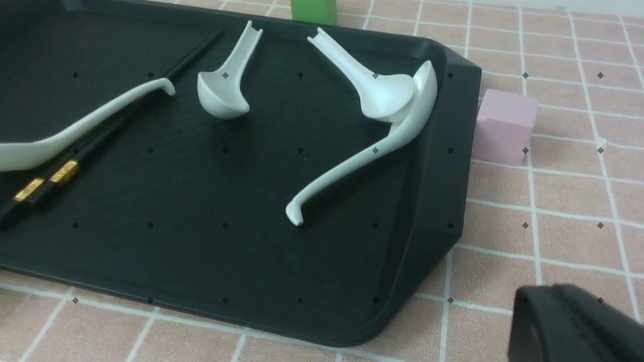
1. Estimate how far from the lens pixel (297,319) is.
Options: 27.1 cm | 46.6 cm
27.1 cm
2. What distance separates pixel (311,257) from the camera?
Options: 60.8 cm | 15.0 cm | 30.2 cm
30.2 cm
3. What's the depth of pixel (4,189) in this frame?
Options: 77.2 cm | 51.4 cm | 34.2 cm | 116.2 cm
34.2 cm
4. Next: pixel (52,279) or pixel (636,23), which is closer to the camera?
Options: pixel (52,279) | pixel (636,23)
pixel (52,279)
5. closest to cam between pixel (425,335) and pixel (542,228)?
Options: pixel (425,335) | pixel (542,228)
pixel (425,335)
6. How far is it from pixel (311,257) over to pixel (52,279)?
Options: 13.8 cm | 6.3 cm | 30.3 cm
13.8 cm
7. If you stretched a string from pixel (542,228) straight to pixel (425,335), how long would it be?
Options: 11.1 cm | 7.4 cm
11.1 cm
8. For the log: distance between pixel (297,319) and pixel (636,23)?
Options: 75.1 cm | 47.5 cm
47.5 cm
